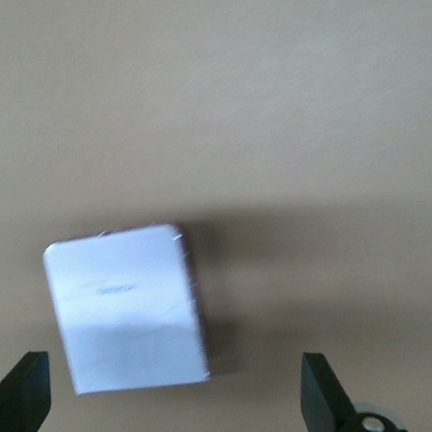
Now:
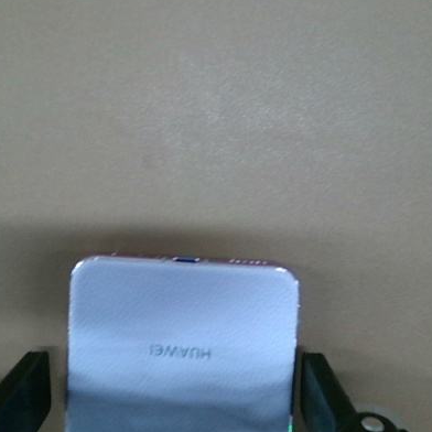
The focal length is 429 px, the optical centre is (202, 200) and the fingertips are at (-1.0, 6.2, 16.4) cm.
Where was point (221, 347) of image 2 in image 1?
[139, 282]
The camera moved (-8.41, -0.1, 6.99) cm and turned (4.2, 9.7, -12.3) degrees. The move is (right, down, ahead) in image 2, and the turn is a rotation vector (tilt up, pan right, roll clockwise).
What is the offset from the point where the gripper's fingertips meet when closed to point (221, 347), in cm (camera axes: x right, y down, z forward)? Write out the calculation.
Match in image 1: (139, 282)
Lens distortion: small
Corrected for the turn = (139, 282) rotated by (-4.2, -9.7, 12.3) degrees = (40, 295)
Disparity in x = 40 - 221 = -181 px
Pixels from centre = 40 - 202 = -162 px
Depth = (focal length · move right - pixels from centre · move ahead) / disparity = (429 · (-8.41) - (-162) · 6.99) / (-181) = (-3607.89 - (-1132.38)) / (-181) = -2475.51 / (-181) = 13.7 cm
Right of the camera = (x - centre x) · depth / focal length = (221 - 202) · 13.7 / 429 = 0.6 cm
Down from the camera = (y - centre y) · depth / focal length = (347 - 200) · 13.7 / 429 = 4.7 cm
Offset = (right, down, depth) - fingertips = (0.6, 4.7, 13.7) - (-1.0, 6.2, 16.4) = (1.6, -1.5, -2.7) cm
Is that point where the fingertips would close? maybe
